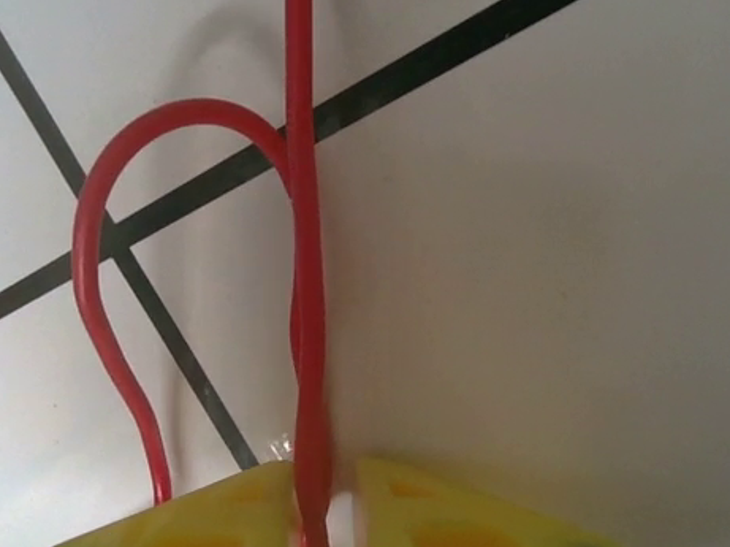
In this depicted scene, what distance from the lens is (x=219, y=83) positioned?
78 millimetres

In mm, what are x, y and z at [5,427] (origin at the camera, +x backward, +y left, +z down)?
(-113, 68, 29)

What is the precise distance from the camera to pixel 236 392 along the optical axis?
3.76 inches

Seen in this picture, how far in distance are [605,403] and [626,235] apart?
0.072 ft

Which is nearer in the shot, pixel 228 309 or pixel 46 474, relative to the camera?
pixel 228 309

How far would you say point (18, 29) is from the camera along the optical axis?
0.08m

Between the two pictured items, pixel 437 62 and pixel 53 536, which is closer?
pixel 437 62

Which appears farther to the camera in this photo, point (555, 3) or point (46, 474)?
point (46, 474)

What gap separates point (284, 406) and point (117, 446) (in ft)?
0.12

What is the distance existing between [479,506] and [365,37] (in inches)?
2.22

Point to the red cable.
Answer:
(301, 111)

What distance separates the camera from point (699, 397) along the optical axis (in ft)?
0.25

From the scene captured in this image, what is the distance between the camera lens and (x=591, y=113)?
0.07 meters

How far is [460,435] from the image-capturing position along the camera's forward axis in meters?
0.09

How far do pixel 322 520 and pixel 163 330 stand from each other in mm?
37

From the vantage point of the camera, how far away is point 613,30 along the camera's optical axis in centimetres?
6.6

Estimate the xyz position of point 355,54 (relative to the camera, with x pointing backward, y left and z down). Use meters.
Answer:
(-0.073, 0.001, -0.026)

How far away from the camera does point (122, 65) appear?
0.08 meters
